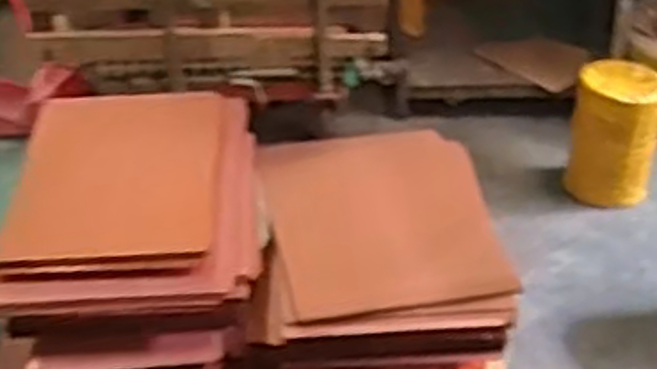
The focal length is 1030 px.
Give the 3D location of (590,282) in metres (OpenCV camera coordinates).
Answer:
(0.640, 0.240, 2.454)

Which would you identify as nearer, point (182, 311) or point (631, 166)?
point (182, 311)

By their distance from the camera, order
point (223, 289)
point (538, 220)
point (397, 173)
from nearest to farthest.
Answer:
point (223, 289) < point (397, 173) < point (538, 220)

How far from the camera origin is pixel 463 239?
5.834 ft

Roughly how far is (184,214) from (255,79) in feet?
3.72

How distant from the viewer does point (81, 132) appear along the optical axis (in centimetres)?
177.1

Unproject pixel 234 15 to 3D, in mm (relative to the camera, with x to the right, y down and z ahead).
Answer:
(-244, -445, 2775)

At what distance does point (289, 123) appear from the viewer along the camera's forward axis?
2.88 m

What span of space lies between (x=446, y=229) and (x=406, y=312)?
0.851ft

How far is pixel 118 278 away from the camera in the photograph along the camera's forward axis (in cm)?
161.4

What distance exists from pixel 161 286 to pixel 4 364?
1.374 feet

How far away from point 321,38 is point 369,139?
0.80 metres

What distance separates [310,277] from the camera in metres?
1.66

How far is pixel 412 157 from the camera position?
196.8 centimetres

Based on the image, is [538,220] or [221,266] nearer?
[221,266]

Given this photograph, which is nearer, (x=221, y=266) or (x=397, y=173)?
(x=221, y=266)

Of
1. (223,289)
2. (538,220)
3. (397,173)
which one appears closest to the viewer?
(223,289)

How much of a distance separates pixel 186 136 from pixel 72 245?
0.974ft

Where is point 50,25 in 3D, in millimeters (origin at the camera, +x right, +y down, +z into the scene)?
(-722, -416, 2835)

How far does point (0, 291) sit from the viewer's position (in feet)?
5.15

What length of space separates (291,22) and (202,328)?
1.34 meters

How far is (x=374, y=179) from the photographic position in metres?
1.90

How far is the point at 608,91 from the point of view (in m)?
2.63
